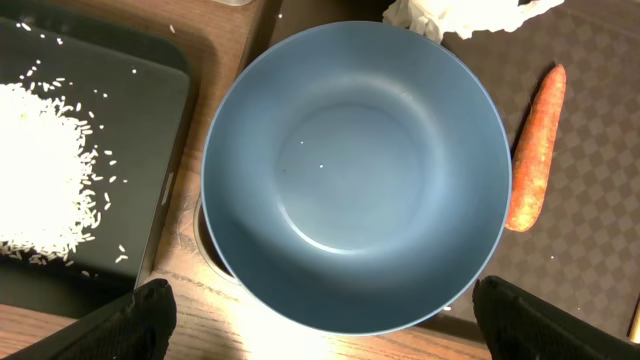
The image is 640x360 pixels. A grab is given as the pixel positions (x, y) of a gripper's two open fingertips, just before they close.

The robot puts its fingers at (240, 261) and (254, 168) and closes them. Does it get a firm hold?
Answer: No

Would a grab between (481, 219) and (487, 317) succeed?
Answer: No

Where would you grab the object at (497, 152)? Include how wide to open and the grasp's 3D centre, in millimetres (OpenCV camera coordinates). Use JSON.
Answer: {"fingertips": [[362, 240], [376, 337]], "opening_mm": 74, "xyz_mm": [34, 79, 236]}

